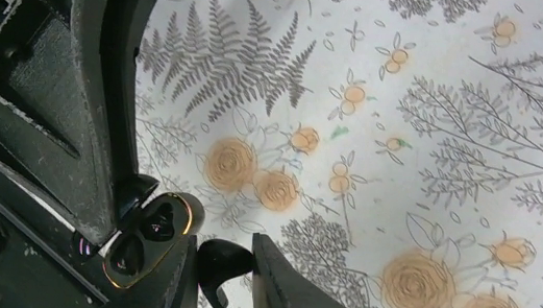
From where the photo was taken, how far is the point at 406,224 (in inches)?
11.09

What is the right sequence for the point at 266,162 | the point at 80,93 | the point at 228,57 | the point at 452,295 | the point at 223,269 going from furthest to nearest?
the point at 228,57 > the point at 266,162 > the point at 452,295 > the point at 80,93 > the point at 223,269

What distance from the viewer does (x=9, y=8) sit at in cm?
15.3

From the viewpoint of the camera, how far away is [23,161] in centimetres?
17.3

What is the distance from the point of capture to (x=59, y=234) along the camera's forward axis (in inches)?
14.24

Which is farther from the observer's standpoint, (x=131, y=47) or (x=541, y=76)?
(x=541, y=76)

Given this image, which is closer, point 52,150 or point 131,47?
point 52,150

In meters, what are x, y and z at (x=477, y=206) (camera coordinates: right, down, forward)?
(0.119, 0.031, 0.273)

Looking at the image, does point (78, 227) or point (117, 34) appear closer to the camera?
point (78, 227)

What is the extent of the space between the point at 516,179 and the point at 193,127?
0.704ft

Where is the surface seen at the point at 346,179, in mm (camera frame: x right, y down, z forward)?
(48, 17, 299)

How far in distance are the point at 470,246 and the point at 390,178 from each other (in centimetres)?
6.0

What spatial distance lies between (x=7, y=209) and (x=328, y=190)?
0.291 metres

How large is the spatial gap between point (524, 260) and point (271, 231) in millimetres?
148

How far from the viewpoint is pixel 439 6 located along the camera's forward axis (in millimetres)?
308

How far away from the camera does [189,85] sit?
0.352 m

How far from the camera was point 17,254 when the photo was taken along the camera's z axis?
0.367m

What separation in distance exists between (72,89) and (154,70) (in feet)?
0.661

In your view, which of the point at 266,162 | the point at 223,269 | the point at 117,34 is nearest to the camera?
the point at 223,269

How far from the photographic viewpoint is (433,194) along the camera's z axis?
0.924ft

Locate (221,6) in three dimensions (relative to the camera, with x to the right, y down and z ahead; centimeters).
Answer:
(-4.0, -11.4, 35.9)

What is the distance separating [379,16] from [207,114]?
0.137m

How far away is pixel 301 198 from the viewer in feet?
0.999
